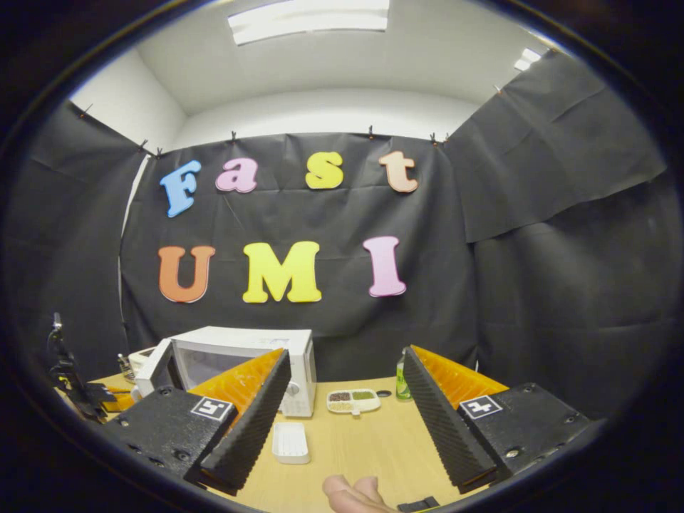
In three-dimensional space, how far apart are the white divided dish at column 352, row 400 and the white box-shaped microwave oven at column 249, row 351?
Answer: 36.8 cm.
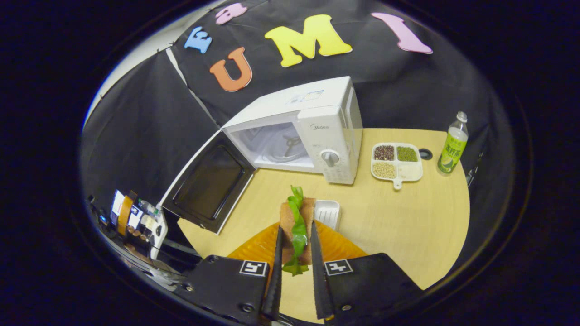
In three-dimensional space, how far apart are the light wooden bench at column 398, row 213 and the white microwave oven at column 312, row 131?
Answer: 31.5 cm.
